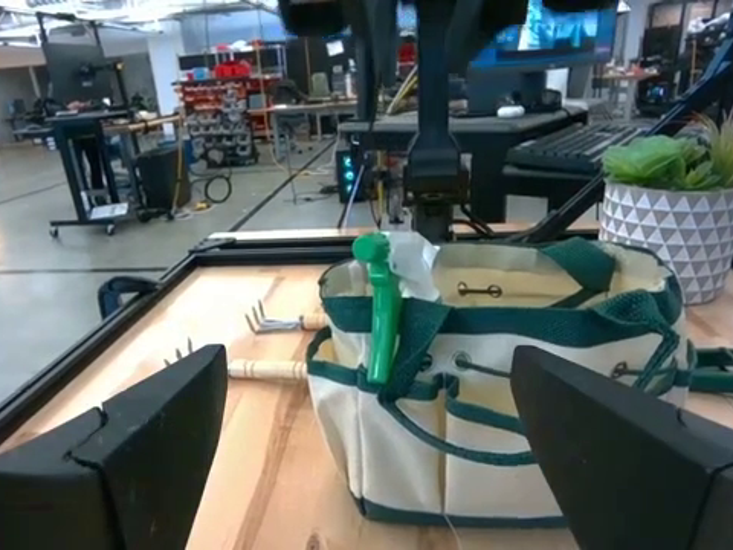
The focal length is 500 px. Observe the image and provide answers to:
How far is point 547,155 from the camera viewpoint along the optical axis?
94.2 cm

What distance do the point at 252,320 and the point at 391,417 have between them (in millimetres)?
344

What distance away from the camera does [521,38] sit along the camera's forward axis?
3.510ft

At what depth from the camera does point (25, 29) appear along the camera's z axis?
4970 millimetres

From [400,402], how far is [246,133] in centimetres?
557.5

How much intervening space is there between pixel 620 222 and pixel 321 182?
4536mm

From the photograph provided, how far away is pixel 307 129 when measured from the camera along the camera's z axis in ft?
18.351

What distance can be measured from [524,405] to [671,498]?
0.038m

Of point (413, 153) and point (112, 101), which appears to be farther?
point (112, 101)

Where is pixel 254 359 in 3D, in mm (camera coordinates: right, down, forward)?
(-115, 86, 496)

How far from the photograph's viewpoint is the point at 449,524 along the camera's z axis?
0.302 meters

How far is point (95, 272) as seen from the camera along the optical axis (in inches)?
129.07

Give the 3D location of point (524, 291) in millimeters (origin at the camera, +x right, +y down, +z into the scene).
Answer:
(104, 11, 338)

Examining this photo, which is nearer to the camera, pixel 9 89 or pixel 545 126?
pixel 545 126

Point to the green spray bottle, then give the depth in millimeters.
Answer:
[384, 318], 256 millimeters

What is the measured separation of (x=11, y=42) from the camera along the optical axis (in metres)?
4.982

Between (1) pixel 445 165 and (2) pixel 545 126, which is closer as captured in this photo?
(1) pixel 445 165

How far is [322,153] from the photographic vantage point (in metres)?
5.583
